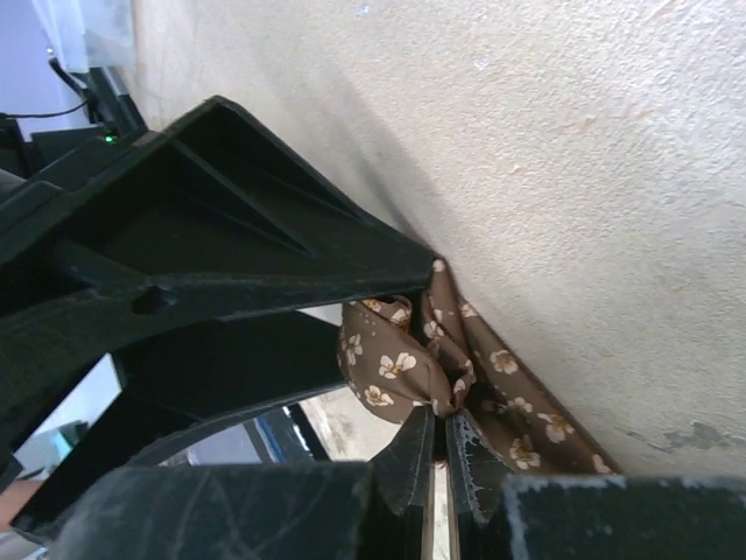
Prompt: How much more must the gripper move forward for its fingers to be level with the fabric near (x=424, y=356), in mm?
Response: about 10mm

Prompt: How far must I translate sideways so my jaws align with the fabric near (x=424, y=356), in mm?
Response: left: 5mm

